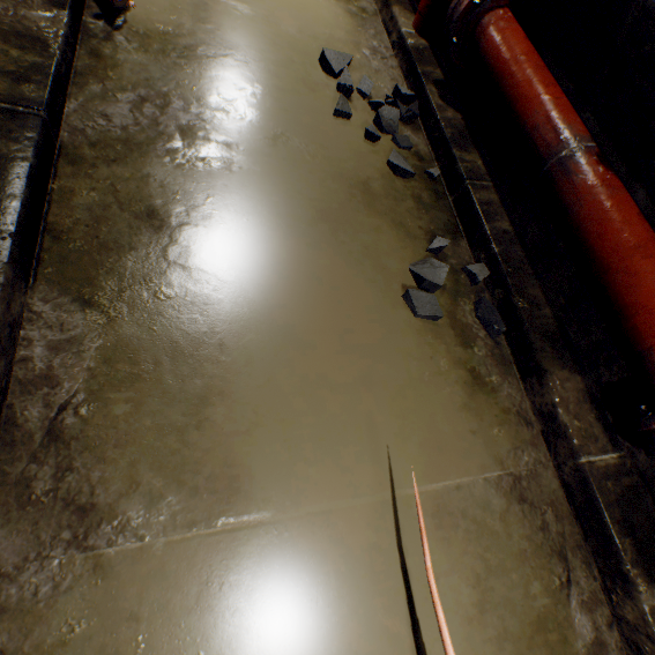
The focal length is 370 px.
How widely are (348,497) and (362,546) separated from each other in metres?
0.13

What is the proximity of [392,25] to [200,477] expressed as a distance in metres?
2.80

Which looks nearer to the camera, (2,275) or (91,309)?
(2,275)

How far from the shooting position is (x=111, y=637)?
0.79 m

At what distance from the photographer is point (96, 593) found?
0.81 meters

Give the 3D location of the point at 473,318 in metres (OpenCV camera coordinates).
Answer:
(0.60, -0.04, 1.54)

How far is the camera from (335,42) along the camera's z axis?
7.08ft

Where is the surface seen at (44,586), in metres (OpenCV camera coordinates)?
(-0.60, 0.55, 0.79)

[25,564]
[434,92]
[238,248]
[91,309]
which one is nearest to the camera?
[25,564]

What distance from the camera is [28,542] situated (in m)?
0.81

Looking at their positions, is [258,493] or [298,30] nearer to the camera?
[258,493]

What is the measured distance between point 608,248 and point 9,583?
1.84m

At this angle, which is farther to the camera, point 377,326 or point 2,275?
point 377,326

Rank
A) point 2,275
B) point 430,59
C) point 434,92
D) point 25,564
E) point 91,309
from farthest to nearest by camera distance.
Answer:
point 430,59 > point 434,92 > point 91,309 > point 2,275 > point 25,564

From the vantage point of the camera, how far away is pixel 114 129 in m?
1.37

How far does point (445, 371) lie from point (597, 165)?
91 centimetres

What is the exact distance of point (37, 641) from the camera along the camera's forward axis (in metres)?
0.76

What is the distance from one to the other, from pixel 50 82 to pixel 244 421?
1.29 metres

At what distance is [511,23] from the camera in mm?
1666

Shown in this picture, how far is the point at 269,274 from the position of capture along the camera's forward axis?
4.31 ft

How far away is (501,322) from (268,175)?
1120 millimetres

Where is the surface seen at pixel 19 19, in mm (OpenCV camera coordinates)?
(-1087, -1088, 1281)

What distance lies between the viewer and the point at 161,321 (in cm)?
112
